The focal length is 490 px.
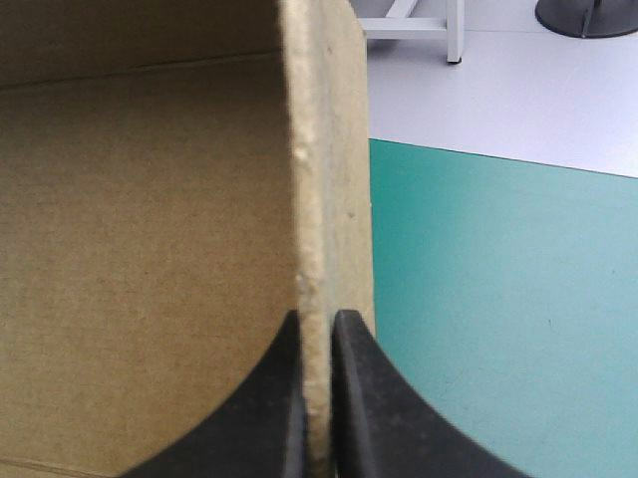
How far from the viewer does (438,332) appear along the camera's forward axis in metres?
0.501

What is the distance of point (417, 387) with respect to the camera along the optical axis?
0.469m

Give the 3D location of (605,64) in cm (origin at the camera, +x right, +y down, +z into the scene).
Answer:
(108.8, -57.4, 188.0)

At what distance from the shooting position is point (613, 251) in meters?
0.519

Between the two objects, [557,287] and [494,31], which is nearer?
[557,287]

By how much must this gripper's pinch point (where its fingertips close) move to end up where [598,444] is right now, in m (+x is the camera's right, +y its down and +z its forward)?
(0.227, 0.154, 0.281)

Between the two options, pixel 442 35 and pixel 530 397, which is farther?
pixel 442 35

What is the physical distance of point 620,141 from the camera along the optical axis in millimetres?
1611

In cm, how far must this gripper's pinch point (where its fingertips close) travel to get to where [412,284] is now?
43.8

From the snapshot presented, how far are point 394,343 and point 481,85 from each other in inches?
67.65

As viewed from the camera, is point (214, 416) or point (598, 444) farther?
point (598, 444)

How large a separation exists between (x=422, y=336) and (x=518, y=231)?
0.172 meters

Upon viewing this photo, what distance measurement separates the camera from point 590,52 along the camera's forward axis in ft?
6.386

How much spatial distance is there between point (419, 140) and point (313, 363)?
72.57 inches

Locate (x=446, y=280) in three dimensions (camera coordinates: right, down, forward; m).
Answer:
(0.140, 0.071, 0.539)

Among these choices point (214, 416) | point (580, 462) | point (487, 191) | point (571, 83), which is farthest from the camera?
point (571, 83)

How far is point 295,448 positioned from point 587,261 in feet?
1.751

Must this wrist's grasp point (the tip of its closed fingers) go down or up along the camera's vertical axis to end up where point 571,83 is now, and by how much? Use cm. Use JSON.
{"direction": "up", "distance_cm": 52.9}

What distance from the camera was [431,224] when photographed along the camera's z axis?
0.597 metres

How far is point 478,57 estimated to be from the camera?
6.919 feet

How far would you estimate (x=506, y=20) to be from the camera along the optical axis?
2.241m

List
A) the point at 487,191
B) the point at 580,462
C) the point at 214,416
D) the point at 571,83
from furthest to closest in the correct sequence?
1. the point at 571,83
2. the point at 487,191
3. the point at 580,462
4. the point at 214,416

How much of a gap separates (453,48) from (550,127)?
627mm

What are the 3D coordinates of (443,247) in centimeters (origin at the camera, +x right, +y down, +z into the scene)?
(14.5, 3.7, 57.1)

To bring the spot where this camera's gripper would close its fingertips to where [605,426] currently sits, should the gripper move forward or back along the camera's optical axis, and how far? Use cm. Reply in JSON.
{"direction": "forward", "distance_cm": 28.9}

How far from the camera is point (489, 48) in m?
2.132

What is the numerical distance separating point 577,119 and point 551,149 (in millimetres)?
173
